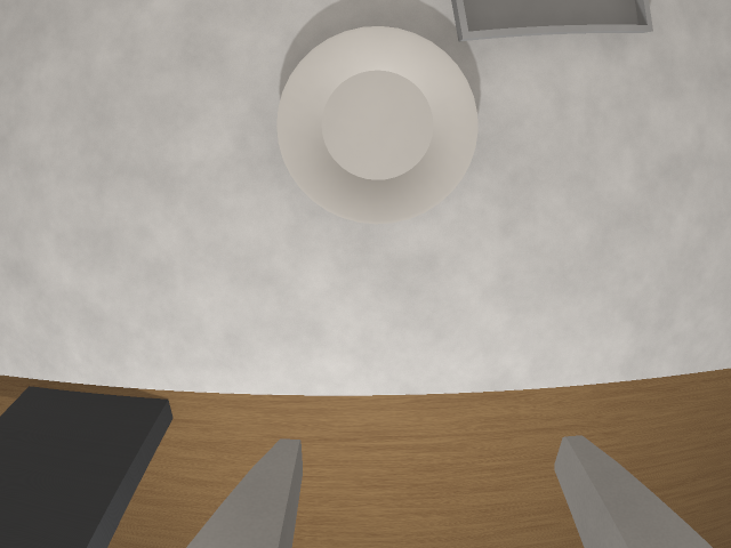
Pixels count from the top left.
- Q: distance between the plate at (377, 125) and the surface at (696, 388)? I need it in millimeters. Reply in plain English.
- As the crow flies, the plate at (377, 125) to the surface at (696, 388) is 1773 millimeters.
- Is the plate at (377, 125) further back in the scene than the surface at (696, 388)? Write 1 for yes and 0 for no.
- 0
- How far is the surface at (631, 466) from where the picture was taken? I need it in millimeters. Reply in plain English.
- The surface at (631, 466) is at a depth of 1627 millimeters.
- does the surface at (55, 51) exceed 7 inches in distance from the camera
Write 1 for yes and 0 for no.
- 1
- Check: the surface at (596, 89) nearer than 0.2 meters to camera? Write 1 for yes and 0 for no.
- 0
